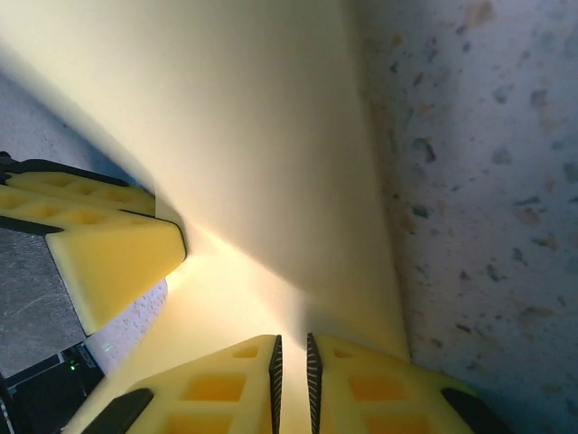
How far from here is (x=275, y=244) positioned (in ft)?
0.31

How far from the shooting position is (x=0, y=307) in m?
0.10

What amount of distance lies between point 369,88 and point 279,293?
60mm

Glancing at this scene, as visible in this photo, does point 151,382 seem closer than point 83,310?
Yes

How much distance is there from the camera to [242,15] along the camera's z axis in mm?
75

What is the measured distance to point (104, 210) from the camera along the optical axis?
11.8 centimetres

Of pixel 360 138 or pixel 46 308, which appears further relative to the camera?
pixel 46 308

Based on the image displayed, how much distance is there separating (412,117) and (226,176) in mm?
57

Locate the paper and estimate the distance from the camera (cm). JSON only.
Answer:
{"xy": [252, 136], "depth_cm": 8.6}

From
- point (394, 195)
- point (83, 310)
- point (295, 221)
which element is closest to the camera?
point (394, 195)

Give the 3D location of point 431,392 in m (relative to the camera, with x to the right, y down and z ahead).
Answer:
(0.024, 0.030, 0.060)

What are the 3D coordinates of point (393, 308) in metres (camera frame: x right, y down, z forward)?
(0.021, 0.018, 0.072)

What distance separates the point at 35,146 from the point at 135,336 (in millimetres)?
179

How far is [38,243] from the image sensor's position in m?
0.10

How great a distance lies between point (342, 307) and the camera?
83mm

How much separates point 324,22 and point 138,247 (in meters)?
0.09

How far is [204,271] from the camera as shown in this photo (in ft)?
0.42

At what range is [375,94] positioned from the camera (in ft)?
0.20
